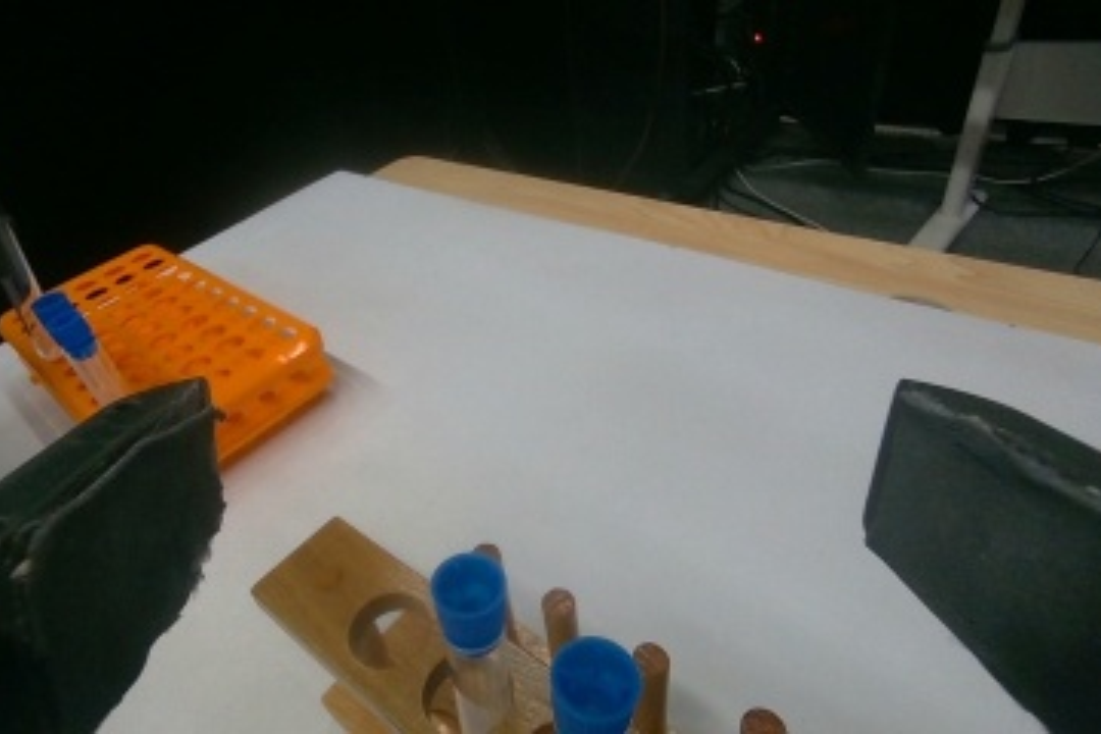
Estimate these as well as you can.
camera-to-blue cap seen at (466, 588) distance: 0.145 m
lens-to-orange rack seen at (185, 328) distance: 0.414 m
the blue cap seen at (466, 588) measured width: 0.015 m
